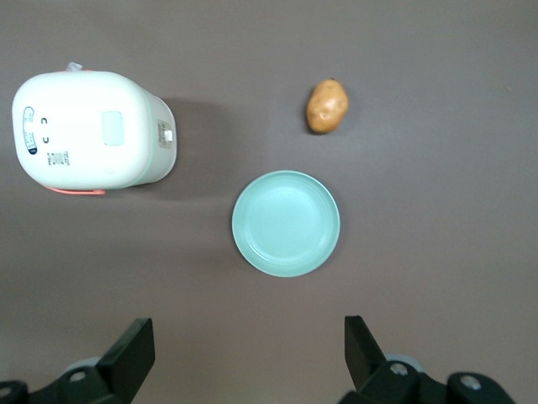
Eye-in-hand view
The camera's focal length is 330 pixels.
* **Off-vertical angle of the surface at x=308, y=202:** 84°
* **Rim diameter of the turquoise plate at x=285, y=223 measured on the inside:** 18 cm
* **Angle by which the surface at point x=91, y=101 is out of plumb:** 86°
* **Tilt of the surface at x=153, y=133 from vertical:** 1°
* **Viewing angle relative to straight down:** 6°
